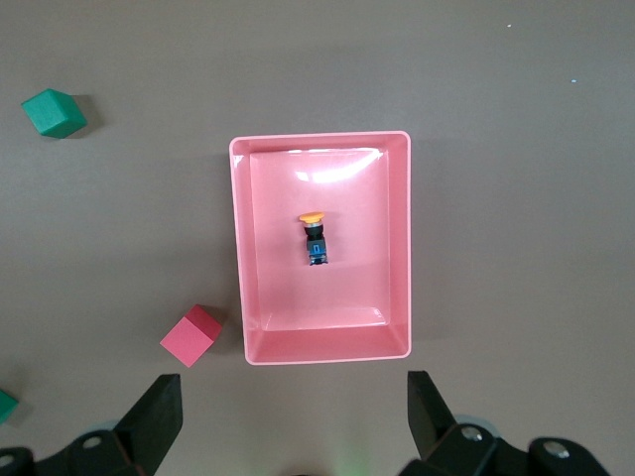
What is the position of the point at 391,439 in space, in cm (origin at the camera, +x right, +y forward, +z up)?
(12.9, 68.6, -36.0)

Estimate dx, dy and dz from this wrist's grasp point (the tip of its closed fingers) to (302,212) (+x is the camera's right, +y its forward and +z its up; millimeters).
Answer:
(-17, 452, 103)

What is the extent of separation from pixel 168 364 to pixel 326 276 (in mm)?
314

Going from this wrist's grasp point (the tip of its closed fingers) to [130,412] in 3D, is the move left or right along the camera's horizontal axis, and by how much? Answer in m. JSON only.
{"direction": "left", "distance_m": 0.049}

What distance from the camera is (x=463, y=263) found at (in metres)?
0.634

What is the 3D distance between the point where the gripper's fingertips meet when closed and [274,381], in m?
0.539

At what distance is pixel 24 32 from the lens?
1.854ft

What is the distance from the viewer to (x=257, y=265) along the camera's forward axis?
630 millimetres

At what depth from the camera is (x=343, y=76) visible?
0.583m

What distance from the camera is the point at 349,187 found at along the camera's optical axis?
0.610m

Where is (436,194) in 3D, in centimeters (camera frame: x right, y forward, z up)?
(18.6, 61.5, 7.2)

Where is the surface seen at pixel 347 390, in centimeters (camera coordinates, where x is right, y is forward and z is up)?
(4.9, 66.9, -26.3)

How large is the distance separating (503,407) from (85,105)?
2.814 ft

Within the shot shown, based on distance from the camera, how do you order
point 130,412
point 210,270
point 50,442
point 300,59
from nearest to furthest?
point 130,412, point 300,59, point 210,270, point 50,442

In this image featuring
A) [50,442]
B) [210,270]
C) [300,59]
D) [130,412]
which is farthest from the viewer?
[50,442]

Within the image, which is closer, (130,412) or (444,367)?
(130,412)

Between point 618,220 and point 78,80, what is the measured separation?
2.904 feet

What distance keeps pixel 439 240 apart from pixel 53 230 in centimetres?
62.6

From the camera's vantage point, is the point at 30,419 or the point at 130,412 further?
the point at 30,419

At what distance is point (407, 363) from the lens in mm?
662

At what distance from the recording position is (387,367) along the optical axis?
2.175ft

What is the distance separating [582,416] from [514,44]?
0.651 metres

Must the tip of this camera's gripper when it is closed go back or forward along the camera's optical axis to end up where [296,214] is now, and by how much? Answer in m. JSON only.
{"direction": "forward", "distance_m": 0.453}

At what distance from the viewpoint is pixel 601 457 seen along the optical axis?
2.289 ft

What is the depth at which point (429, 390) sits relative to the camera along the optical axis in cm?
13.1

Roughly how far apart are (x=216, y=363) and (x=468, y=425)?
0.612 metres
